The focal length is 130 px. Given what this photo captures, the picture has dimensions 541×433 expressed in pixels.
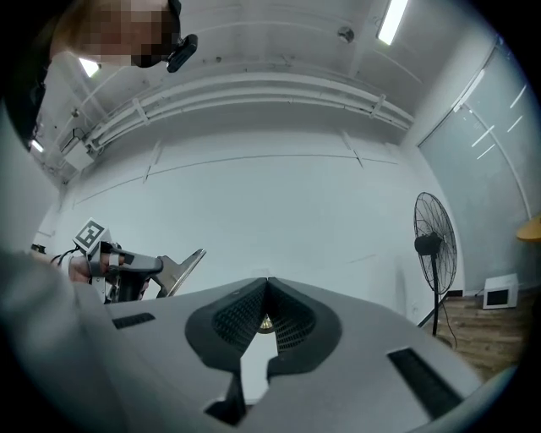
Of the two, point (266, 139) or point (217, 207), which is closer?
point (217, 207)

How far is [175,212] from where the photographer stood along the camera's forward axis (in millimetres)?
1008

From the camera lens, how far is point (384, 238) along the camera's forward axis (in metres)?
1.004

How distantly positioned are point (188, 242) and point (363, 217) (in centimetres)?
158.3

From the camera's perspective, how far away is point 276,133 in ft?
4.798

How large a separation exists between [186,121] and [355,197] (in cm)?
261.1

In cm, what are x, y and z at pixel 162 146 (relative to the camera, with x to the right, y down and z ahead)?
(-153.2, -96.1, 136.2)

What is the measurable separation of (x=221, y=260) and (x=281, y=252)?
456 millimetres

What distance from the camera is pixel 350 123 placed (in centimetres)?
171.4

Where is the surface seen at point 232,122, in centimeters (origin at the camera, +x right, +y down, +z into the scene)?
(-54.5, -130.2, 153.2)

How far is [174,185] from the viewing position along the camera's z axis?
1.114 meters

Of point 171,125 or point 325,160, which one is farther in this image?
point 171,125

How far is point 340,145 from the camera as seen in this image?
4.776ft

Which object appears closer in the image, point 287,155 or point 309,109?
point 287,155

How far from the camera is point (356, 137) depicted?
1.570 m

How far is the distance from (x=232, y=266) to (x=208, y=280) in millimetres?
216

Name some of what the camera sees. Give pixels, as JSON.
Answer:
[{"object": "plate", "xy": [183, 268]}]

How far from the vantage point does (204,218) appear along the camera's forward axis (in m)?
1.004
